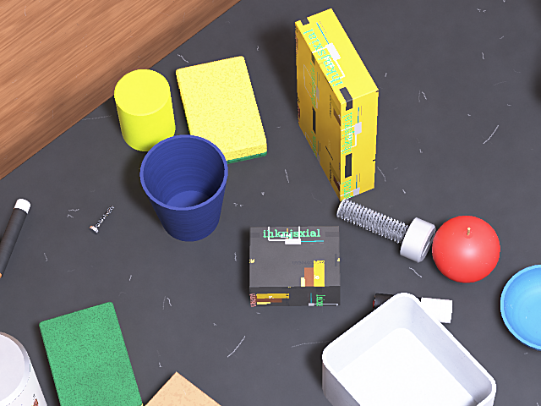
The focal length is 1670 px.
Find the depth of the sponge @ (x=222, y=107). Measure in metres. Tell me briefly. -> 1.61 m or so.
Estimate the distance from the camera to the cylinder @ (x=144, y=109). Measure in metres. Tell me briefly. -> I'd estimate 1.56 m.
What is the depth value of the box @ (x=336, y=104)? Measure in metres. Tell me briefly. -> Close to 1.45 m.
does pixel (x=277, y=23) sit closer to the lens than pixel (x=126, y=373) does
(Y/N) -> N
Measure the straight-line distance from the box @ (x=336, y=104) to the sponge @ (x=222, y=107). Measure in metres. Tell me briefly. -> It comes to 0.19 m.
